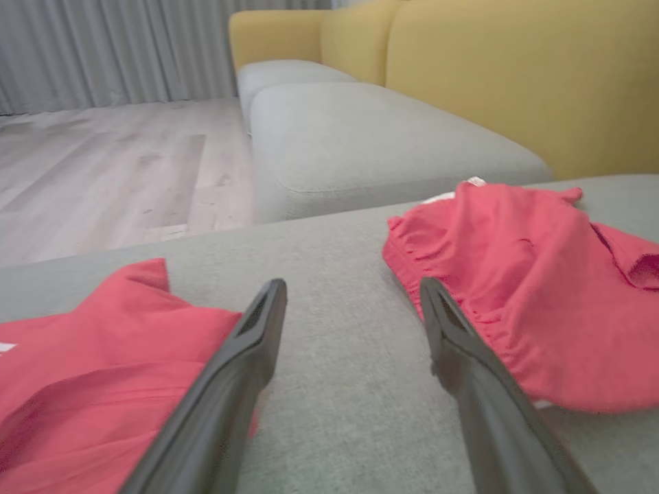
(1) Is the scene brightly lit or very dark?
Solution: Brightly lit
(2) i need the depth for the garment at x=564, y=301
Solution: 19.3 centimeters
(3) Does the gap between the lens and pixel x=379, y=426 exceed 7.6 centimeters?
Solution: yes
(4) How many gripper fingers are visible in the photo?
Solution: Two
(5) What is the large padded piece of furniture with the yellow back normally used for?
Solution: Sitting or lounging on
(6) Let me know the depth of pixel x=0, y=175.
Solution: 163.0 centimeters
